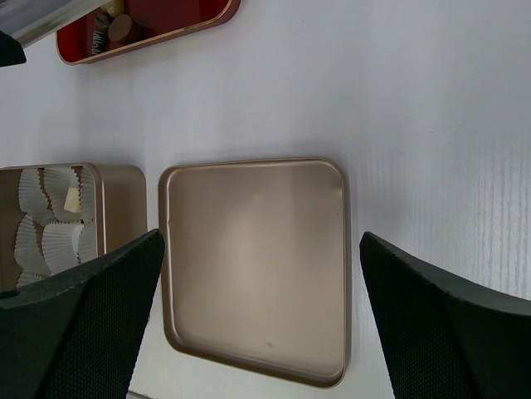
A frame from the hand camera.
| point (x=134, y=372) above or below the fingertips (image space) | below |
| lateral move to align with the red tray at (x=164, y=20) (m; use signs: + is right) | -0.100 |
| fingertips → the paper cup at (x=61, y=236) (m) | 0.313 |
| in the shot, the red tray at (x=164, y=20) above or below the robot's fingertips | above |
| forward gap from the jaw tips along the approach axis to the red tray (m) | 0.259 |
